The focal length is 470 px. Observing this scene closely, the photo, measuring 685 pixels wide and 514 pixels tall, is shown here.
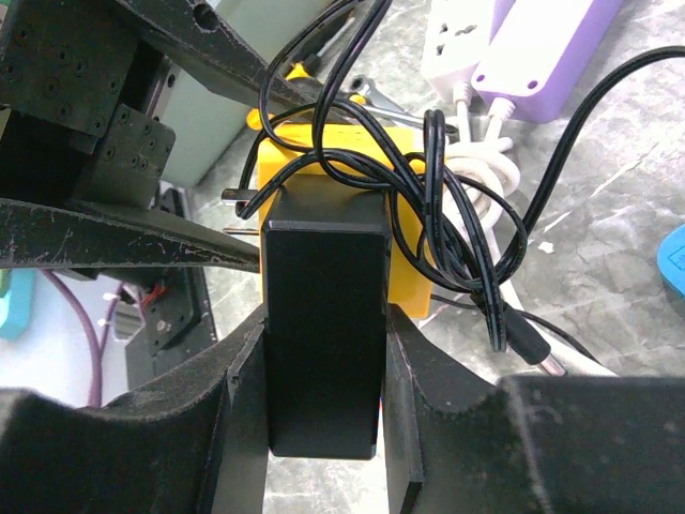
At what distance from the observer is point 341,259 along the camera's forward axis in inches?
4.22

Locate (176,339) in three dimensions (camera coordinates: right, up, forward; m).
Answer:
(-0.156, -0.078, 0.438)

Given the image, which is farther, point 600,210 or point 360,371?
point 600,210

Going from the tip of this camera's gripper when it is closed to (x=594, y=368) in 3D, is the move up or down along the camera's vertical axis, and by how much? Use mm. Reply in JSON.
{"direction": "down", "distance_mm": 34}

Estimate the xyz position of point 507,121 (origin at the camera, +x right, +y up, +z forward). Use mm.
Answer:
(107, 88, 298)

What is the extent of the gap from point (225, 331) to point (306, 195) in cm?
30.9

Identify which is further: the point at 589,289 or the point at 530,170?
the point at 530,170

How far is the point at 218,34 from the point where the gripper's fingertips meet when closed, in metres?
0.102

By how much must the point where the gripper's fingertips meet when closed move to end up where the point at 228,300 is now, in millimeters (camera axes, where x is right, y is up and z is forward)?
(-99, -21, 269)

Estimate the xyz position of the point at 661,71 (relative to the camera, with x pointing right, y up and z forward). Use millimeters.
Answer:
(174, 101, 246)

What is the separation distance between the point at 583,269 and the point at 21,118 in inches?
9.74

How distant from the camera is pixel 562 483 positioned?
1.19 inches

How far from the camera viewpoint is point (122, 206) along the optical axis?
0.619 feet

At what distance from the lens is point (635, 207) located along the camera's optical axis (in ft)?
0.759

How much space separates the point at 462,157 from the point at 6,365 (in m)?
0.754

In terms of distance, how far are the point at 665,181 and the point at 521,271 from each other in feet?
0.269

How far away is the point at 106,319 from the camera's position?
1.759ft

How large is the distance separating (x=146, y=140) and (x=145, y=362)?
0.329 meters

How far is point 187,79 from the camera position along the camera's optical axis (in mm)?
432

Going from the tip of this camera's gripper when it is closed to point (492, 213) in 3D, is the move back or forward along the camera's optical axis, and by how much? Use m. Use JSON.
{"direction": "forward", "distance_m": 0.121}

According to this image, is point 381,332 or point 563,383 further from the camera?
point 381,332

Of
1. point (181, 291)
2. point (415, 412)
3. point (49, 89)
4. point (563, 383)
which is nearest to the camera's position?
point (563, 383)

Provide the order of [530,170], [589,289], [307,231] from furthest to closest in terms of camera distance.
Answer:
[530,170] → [589,289] → [307,231]

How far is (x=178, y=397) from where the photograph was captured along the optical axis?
7.4 centimetres

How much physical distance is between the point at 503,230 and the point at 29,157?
23.2 cm

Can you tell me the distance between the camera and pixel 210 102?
0.461 metres

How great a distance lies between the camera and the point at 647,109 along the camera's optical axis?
0.244 m
